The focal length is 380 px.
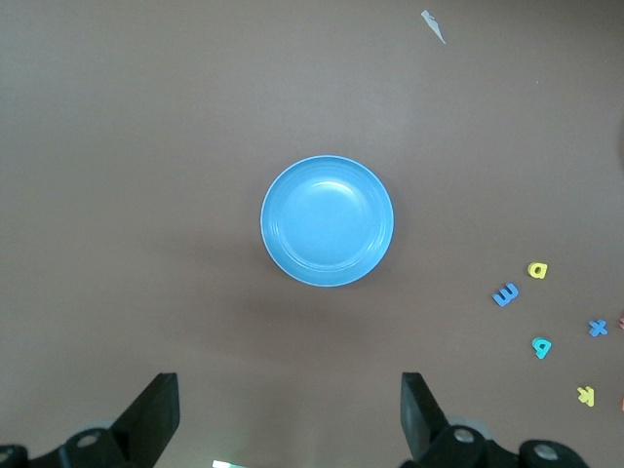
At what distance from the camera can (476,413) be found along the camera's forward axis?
641mm

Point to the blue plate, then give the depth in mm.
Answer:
(327, 220), 579 mm

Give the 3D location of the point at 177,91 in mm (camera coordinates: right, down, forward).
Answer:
(-204, -218, 558)

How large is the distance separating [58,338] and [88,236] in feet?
0.618

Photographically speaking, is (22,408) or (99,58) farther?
(22,408)

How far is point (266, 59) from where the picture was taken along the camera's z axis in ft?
1.797

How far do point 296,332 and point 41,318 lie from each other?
0.427 meters

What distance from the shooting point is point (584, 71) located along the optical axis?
1.786ft

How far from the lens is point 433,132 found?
1.843 ft

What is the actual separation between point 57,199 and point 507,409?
32.14 inches

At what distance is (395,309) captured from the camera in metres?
0.610

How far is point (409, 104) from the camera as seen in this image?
0.555 metres

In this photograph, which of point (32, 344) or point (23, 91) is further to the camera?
point (32, 344)

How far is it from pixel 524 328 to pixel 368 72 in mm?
474

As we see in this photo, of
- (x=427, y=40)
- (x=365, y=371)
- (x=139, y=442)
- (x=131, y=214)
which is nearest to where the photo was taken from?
(x=139, y=442)

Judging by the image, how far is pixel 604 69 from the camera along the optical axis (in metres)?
0.544

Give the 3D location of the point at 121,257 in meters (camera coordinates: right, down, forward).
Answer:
(-0.311, 0.032, 0.604)

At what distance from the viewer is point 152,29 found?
0.543 metres
